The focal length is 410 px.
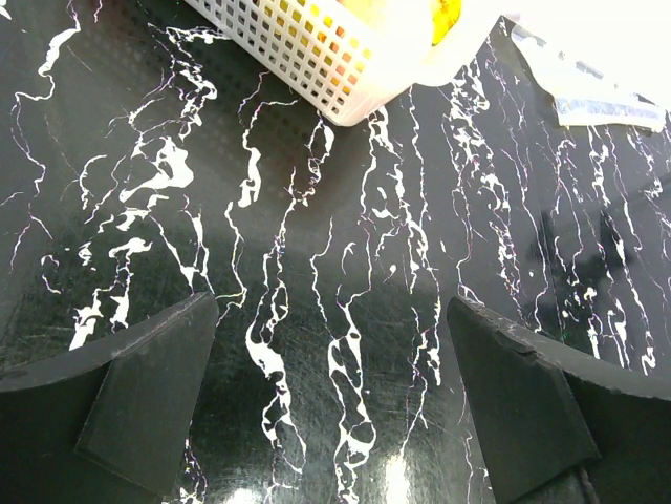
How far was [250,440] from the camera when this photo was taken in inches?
8.95

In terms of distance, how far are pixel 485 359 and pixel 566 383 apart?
1.59 inches

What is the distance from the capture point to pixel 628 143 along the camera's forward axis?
0.590 metres

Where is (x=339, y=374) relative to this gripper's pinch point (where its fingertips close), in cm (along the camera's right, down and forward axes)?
(0.3, 5.7, 11.6)

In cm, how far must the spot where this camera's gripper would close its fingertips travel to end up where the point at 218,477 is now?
13.2

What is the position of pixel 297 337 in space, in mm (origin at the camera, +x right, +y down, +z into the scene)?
(-26, 52, 263)

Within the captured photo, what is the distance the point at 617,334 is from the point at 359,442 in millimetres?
308

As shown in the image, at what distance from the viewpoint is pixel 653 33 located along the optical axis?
0.595m

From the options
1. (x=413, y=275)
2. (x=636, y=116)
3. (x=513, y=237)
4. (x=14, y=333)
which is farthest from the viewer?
(x=636, y=116)

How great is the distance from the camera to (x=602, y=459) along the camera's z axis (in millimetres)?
62

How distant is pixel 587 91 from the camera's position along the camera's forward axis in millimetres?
598

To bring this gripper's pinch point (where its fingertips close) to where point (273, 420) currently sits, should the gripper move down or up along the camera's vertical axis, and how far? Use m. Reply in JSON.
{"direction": "down", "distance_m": 0.076}

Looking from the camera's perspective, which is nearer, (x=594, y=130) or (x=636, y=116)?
(x=594, y=130)

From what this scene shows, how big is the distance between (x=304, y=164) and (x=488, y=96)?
280mm

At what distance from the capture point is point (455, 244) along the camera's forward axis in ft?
1.170

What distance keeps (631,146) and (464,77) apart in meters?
0.311

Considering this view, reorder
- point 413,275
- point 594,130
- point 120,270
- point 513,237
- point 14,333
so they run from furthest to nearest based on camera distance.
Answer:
point 594,130, point 513,237, point 413,275, point 120,270, point 14,333

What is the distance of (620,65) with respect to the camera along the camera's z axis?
64.4 centimetres

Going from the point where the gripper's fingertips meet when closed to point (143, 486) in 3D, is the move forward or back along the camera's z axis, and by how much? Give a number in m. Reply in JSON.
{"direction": "back", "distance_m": 0.051}

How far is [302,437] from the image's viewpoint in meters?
0.240

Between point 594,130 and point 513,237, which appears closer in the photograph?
point 513,237

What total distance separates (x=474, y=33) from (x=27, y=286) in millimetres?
335

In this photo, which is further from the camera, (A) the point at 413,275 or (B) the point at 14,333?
(A) the point at 413,275

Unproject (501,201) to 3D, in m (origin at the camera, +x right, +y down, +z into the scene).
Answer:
(0.165, -0.055, 0.408)

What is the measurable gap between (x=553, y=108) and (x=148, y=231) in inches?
20.56

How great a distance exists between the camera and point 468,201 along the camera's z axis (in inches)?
15.21

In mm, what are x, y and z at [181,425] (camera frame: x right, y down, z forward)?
(-46, 50, 120)
